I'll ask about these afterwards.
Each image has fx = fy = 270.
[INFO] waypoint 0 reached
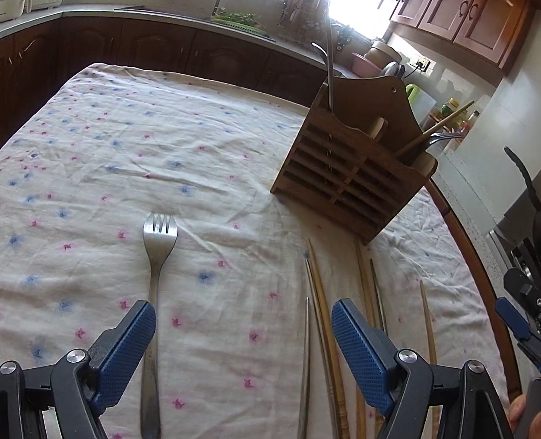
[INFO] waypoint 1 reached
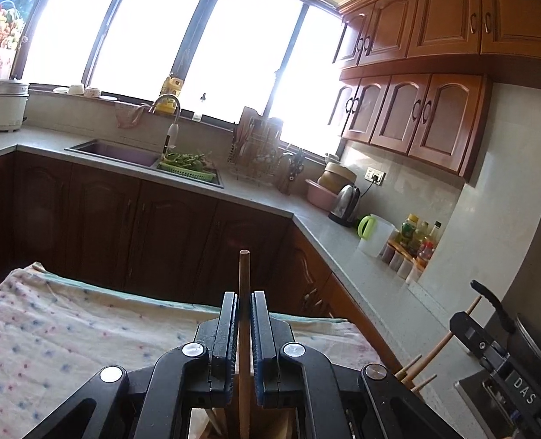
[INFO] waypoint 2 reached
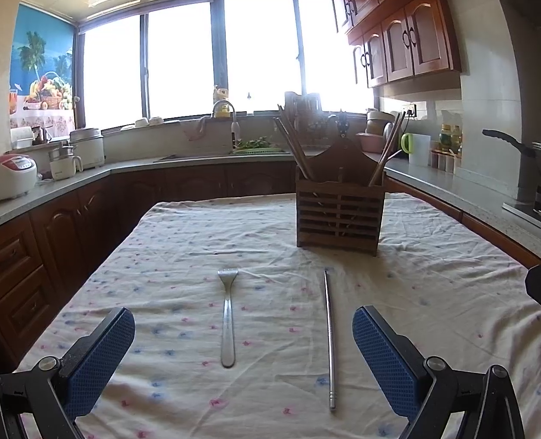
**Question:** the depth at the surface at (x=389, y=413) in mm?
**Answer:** 155 millimetres

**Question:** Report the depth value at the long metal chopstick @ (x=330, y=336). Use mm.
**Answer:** 246 millimetres

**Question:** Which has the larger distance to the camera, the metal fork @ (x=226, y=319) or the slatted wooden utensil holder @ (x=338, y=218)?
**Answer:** The slatted wooden utensil holder

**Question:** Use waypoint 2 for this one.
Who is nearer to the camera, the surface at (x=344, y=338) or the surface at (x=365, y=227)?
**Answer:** The surface at (x=344, y=338)

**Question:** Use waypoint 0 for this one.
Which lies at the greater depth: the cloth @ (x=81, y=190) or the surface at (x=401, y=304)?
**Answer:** The surface at (x=401, y=304)

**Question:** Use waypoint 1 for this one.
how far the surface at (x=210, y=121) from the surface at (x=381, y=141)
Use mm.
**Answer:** 1049 millimetres

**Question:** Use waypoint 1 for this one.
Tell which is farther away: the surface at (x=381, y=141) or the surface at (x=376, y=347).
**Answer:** The surface at (x=381, y=141)

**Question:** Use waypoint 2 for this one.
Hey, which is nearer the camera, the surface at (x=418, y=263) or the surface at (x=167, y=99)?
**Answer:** The surface at (x=418, y=263)

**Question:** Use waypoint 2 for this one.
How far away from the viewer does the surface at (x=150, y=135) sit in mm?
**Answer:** 1837 millimetres

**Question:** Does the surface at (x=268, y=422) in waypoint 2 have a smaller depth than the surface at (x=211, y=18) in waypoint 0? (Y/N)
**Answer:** Y

